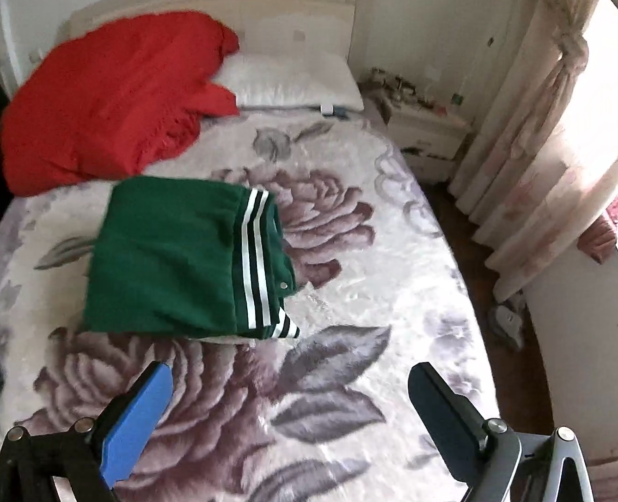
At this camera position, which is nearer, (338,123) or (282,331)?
(282,331)

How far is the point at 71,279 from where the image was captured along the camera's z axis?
0.457 meters

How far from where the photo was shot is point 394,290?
0.538m

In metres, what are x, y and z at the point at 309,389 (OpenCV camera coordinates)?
(0.002, 0.216, 0.412)

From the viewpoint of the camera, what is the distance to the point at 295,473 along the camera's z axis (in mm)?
326

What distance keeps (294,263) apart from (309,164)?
0.324m

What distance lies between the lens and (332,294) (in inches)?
20.25

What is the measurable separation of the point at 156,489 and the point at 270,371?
0.282 meters

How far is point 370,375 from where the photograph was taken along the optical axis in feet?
1.407

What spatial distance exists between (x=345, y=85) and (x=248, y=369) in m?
1.063

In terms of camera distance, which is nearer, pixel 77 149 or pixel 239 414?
pixel 239 414

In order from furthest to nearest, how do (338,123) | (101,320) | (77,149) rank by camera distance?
(338,123), (77,149), (101,320)

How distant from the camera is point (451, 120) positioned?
3.790 ft

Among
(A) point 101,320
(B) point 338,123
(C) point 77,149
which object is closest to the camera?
(A) point 101,320

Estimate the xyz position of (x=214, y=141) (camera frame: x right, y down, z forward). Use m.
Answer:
(-0.269, -0.326, 0.759)

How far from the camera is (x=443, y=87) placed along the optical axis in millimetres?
1178

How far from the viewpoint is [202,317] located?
1.312 ft

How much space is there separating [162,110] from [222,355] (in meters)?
0.727

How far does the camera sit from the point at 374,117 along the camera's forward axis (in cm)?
105.4

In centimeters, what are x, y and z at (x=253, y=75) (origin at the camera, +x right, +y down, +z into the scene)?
(-19.2, -66.3, 90.3)

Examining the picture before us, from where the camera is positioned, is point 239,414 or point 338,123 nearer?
point 239,414

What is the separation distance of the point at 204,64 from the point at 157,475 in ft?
3.841

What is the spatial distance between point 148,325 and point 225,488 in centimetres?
28.0
